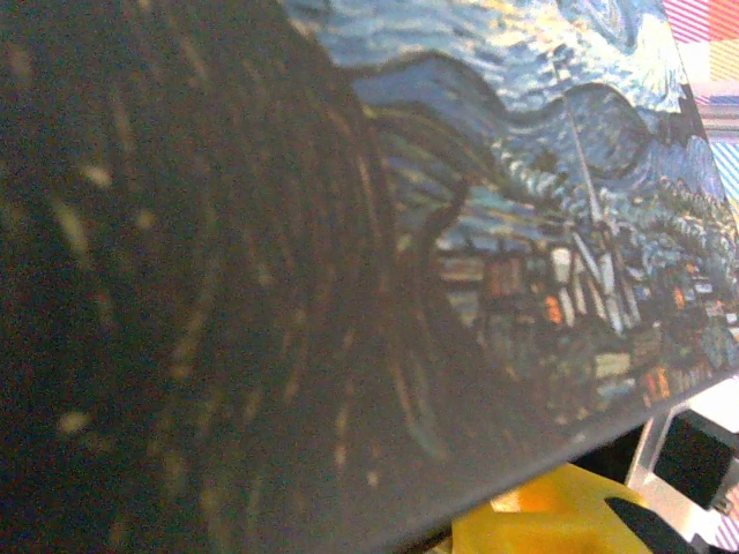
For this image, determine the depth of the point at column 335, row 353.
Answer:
Its depth is about 49 millimetres.
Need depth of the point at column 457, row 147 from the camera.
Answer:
Approximately 62 millimetres.
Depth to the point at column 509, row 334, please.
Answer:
61 millimetres or so.
